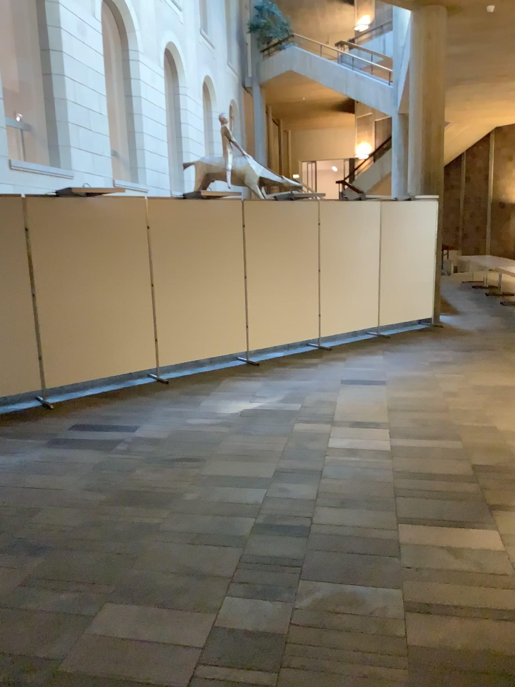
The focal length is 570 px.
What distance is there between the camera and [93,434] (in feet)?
14.8

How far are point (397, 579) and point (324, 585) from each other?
1.08 feet

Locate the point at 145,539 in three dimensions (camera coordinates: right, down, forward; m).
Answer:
(-0.58, 1.05, 2.95)

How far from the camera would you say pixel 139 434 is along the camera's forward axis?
449 centimetres

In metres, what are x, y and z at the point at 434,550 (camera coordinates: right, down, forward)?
(0.87, 1.04, 2.78)

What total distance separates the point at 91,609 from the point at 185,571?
45 cm

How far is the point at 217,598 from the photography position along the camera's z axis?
246 centimetres

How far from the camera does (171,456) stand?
4.05 meters

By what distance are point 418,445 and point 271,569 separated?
72.2 inches

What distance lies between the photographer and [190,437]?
442cm

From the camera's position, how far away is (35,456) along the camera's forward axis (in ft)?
13.4

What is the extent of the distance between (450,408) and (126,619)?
345 cm

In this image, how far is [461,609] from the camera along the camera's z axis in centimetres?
234

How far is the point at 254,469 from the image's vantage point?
3.80 m

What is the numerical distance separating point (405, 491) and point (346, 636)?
1334 millimetres

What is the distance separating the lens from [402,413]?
4.82 m

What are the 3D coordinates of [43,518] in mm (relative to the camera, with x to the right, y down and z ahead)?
(-1201, 1024, 3205)
